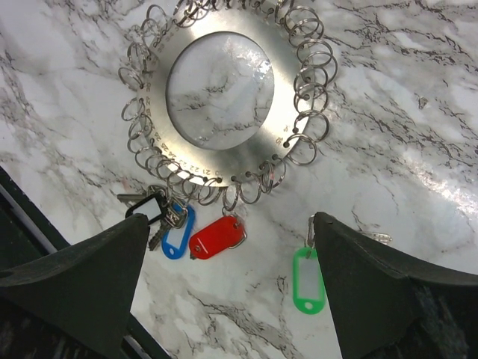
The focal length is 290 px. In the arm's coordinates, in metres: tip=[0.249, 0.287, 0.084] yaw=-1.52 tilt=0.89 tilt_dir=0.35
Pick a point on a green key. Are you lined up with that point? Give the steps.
Green key: pixel (308, 280)
Where the gripper would land, going straight down: (264, 205)
Gap right in the image ~ 0.031 m
Gap up in the image ~ -0.053 m
Image right, in the arm's axes = (cos(yaw), sin(yaw)) = (cos(-1.52), sin(-1.52)) = (0.051, -0.999)
Image up, in the arm's axes = (-sin(yaw), cos(yaw)) = (0.999, 0.051)
Move = gap right * image right + gap up * image up = 0.031 * (0.051, -0.999) + (-0.053) * (0.999, 0.051) = (-0.051, -0.034) m
New position = tip + move = (0.249, 0.287) + (-0.051, -0.034) = (0.198, 0.253) m
Length of the move = sqrt((-0.051)**2 + (-0.034)**2) = 0.061 m
Lined up (within 0.02 m)? 0.061 >= 0.02, so no
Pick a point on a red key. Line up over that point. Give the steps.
Red key: pixel (216, 237)
Where the gripper would land, going straight down: (264, 205)
Gap right in the image ~ -0.036 m
Gap up in the image ~ -0.025 m
Image right, in the arm's axes = (cos(yaw), sin(yaw)) = (cos(-1.52), sin(-1.52)) = (0.051, -0.999)
Image up, in the arm's axes = (-sin(yaw), cos(yaw)) = (0.999, 0.051)
Move = gap right * image right + gap up * image up = -0.036 * (0.051, -0.999) + (-0.025) * (0.999, 0.051) = (-0.027, 0.035) m
New position = tip + move = (0.249, 0.287) + (-0.027, 0.035) = (0.222, 0.322) m
Length of the move = sqrt((-0.027)**2 + 0.035**2) = 0.044 m
Lined up to begin with (within 0.02 m)? 0.044 >= 0.02, so no
